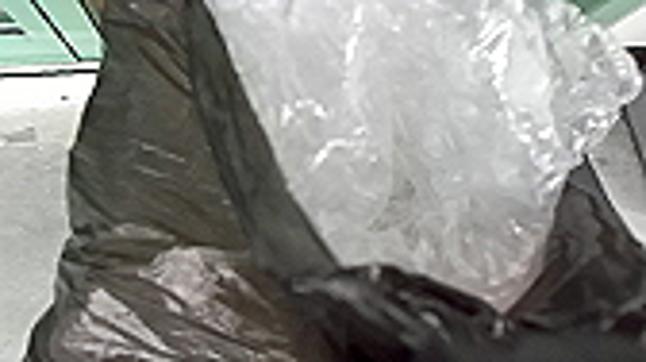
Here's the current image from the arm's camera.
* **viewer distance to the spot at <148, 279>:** 143 mm
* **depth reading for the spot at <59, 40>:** 791 mm
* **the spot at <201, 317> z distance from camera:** 141 mm
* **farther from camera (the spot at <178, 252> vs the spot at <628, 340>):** the spot at <178, 252>
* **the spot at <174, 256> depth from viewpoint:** 145 mm
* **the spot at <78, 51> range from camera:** 823 mm
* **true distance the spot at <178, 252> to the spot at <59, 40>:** 910 mm
